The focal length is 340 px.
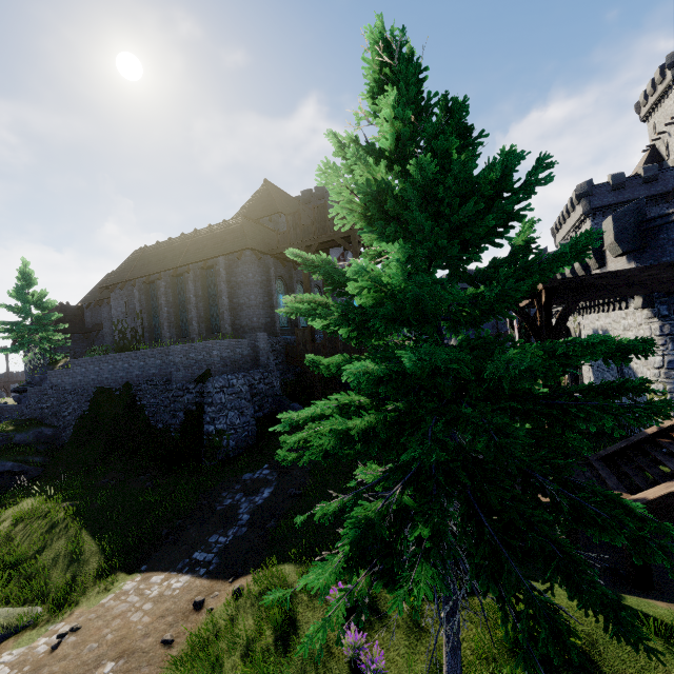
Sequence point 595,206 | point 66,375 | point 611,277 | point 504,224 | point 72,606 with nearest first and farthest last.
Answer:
point 504,224
point 611,277
point 72,606
point 66,375
point 595,206

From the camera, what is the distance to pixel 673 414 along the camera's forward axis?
48.7 feet

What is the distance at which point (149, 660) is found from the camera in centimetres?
761

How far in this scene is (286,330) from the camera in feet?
84.4

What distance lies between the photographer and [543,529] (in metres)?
3.48

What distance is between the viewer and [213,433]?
54.9 ft

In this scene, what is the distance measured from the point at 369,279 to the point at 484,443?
195 centimetres

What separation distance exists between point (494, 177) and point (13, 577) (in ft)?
59.4

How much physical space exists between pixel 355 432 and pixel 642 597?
834 centimetres

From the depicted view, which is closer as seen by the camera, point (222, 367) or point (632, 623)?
point (632, 623)

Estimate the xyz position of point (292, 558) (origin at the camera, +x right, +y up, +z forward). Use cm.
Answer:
(-124, -613, 932)

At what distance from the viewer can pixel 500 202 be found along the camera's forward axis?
4.14 m

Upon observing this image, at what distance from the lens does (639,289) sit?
36.3 ft

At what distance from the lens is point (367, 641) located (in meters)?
6.93

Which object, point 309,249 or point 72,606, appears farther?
point 309,249

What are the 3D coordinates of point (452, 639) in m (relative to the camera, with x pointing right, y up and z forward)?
(1.94, -5.09, 5.67)

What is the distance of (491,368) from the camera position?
3.33 m

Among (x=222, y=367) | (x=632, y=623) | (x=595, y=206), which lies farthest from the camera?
(x=595, y=206)

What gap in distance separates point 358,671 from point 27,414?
30.3 metres

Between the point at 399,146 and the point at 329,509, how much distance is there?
574 cm

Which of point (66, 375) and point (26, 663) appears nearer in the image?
point (26, 663)

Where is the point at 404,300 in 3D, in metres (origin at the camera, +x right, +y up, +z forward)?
(0.78, 0.42, 3.89)

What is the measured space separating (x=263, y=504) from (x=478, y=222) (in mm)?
11909
